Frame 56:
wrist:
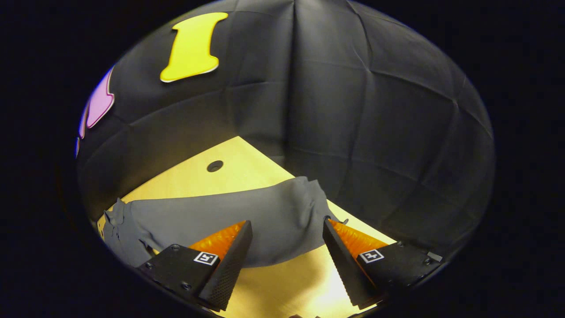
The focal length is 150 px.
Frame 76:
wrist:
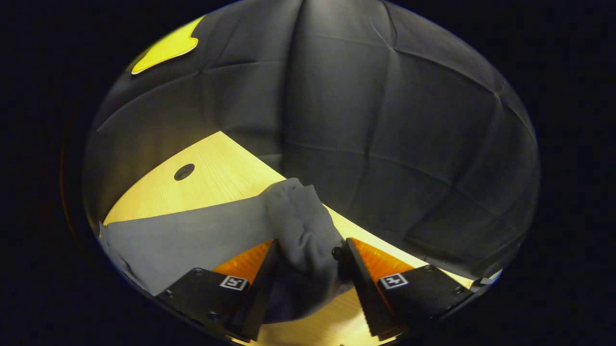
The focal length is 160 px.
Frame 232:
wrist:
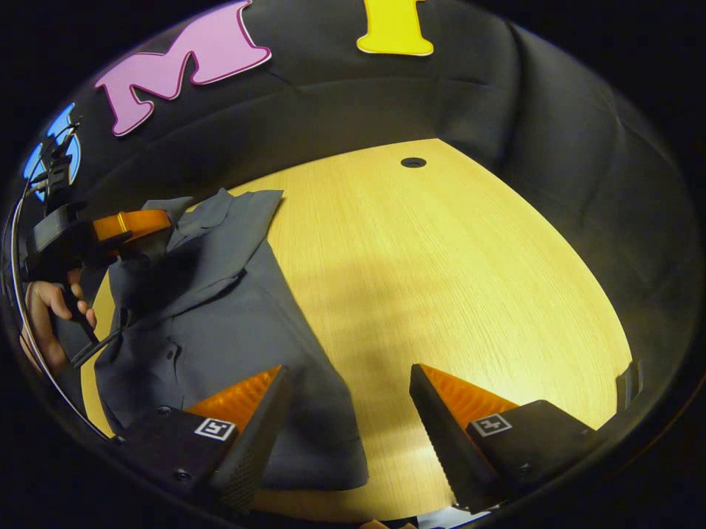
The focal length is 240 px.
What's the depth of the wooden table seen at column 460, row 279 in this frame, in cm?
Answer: The image puts the wooden table seen at column 460, row 279 at a depth of 25.5 centimetres.
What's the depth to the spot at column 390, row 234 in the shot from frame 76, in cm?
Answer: The range from the camera to the spot at column 390, row 234 in the shot from frame 76 is 44.9 centimetres.
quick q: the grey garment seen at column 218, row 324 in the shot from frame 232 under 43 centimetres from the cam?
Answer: yes
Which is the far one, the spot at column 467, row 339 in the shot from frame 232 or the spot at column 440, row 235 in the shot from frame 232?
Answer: Looking at the spot at column 467, row 339 in the shot from frame 232 and the spot at column 440, row 235 in the shot from frame 232, the one further back is the spot at column 440, row 235 in the shot from frame 232.
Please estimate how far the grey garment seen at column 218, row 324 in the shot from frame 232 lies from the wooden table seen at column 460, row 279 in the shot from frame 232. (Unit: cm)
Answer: The distance of the grey garment seen at column 218, row 324 in the shot from frame 232 from the wooden table seen at column 460, row 279 in the shot from frame 232 is about 31.1 centimetres.
